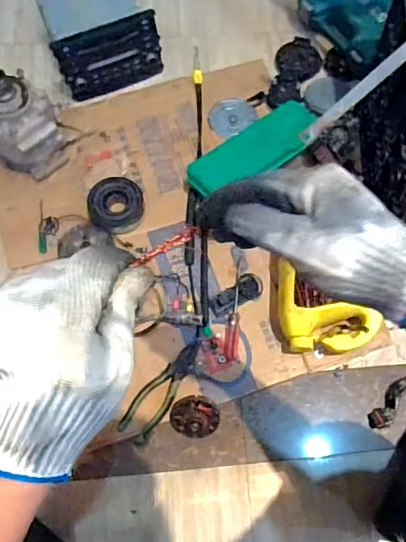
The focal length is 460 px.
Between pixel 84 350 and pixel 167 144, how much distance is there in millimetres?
845

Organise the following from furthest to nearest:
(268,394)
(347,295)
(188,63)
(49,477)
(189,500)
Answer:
(188,63)
(268,394)
(189,500)
(347,295)
(49,477)

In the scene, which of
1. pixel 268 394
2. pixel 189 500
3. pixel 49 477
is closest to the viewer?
pixel 49 477

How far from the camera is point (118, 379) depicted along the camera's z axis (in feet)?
0.865

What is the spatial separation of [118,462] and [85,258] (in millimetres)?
599

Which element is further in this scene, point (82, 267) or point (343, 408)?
point (343, 408)

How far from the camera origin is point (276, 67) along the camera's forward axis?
1.126 metres

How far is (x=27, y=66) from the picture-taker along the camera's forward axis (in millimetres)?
1180

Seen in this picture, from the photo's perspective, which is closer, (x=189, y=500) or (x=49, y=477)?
(x=49, y=477)

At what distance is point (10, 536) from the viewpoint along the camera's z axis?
0.795 ft

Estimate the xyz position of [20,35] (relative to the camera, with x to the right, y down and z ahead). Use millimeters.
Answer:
(-408, -517, 1213)

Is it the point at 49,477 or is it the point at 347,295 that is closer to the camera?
the point at 49,477

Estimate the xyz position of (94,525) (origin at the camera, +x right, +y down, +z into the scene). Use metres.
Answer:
(-0.177, 0.411, 0.708)

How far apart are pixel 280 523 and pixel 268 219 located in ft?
1.996

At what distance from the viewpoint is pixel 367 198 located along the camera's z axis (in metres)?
0.291

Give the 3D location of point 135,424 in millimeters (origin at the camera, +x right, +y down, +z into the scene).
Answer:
(-115, 263, 766)

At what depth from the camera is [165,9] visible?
122.5 centimetres

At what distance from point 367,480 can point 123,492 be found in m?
0.420

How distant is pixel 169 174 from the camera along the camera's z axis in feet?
3.317

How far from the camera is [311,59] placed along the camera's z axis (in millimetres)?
1123

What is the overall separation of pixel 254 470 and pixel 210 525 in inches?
4.55

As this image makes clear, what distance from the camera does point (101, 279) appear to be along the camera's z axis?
0.264m

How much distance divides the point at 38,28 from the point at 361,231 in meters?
1.156
